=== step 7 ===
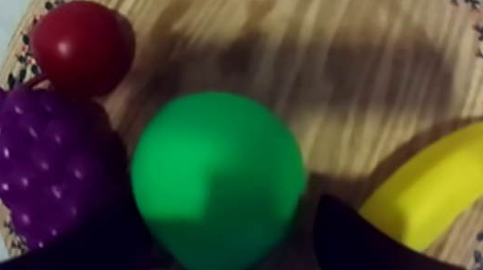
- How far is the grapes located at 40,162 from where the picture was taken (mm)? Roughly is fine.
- It's roughly 138 mm from the lens.
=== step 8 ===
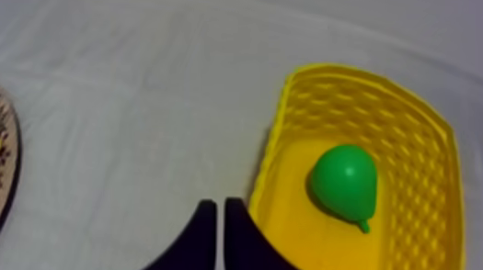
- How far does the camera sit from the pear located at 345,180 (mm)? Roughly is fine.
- Estimated at 322 mm.
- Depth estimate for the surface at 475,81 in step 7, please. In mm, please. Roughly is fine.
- Somewhere near 153 mm.
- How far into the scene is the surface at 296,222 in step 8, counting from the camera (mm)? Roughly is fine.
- I'd estimate 337 mm.
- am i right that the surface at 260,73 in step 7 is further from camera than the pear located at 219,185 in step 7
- yes
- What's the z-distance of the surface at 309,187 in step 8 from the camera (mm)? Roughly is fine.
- About 362 mm.
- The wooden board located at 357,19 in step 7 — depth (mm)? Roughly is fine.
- Estimated at 165 mm.
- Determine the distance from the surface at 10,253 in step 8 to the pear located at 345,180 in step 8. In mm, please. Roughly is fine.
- About 313 mm apart.
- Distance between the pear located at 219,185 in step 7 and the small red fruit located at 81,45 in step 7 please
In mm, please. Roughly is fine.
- About 94 mm.
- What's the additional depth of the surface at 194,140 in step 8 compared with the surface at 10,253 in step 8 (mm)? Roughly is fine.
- Just about 107 mm.
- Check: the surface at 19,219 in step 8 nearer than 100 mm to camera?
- no
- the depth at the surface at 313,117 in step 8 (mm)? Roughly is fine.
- Somewhere near 370 mm.
